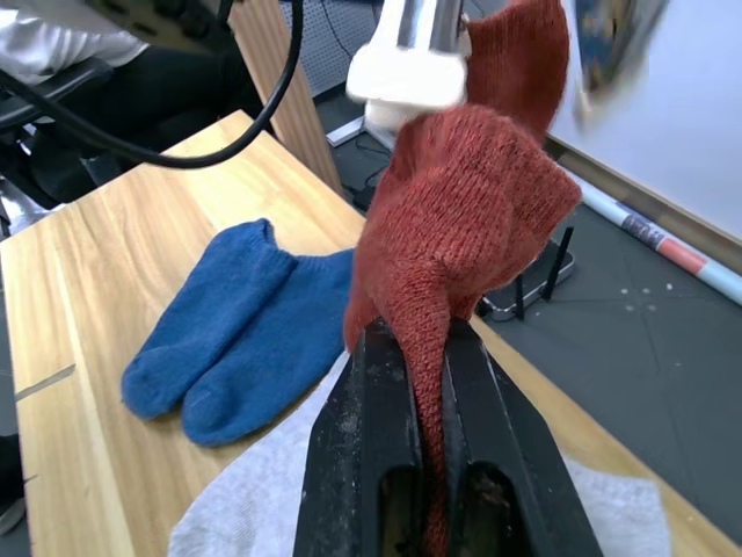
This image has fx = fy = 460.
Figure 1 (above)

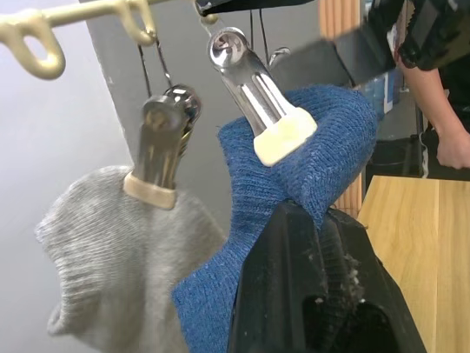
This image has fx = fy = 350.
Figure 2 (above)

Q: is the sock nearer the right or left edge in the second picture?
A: right
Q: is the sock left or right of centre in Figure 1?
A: left
